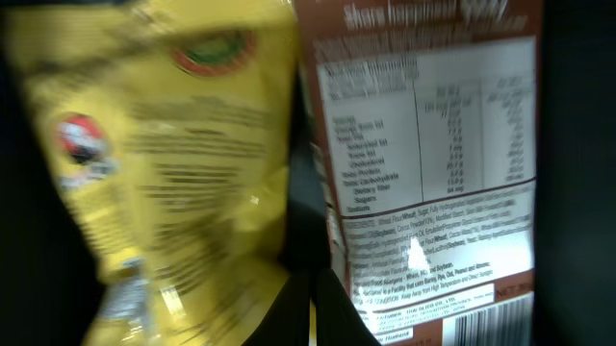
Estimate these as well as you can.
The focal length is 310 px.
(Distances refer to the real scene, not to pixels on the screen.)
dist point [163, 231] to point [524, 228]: 4.7 inches
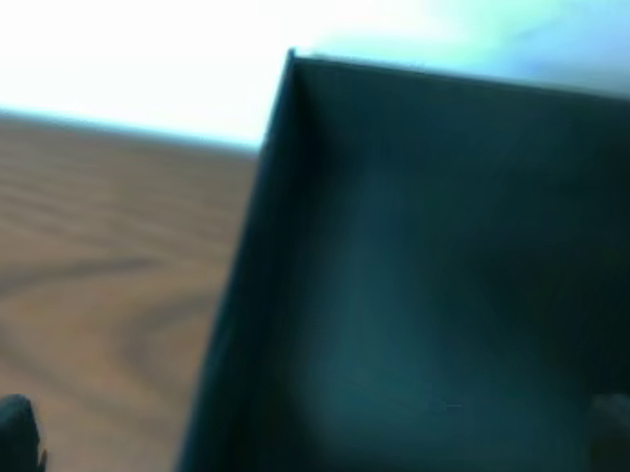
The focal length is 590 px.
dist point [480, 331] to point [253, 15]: 8.4 inches
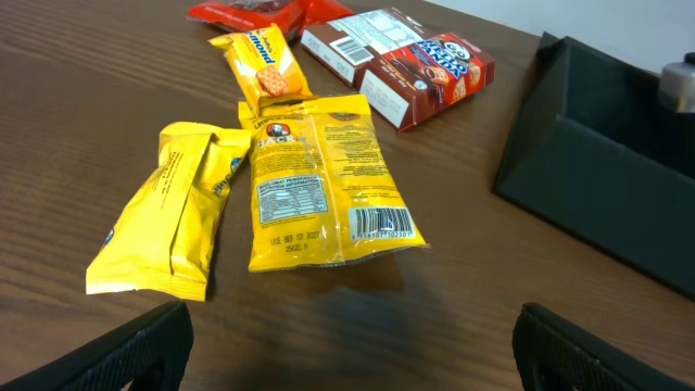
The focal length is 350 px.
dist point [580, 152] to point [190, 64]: 13.0 inches
